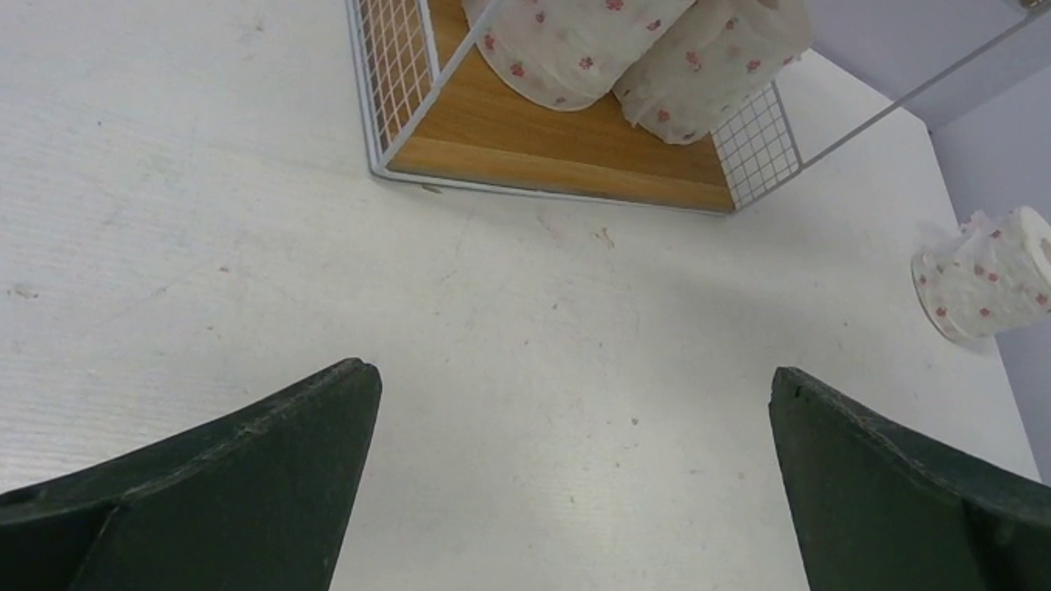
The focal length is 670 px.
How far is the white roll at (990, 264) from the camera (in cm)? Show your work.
Physical size ~ 12.0 cm
Edges: (976, 216), (1010, 328)
Apparent size = sqrt((1010 - 976)**2 + (328 - 216)**2) = 117 px
Distance from the camera = focal length * physical size / apparent size = 670 * 12.0 / 117 = 68.7 cm
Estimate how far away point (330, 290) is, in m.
0.33
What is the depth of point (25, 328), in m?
0.25
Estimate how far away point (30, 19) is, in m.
0.29
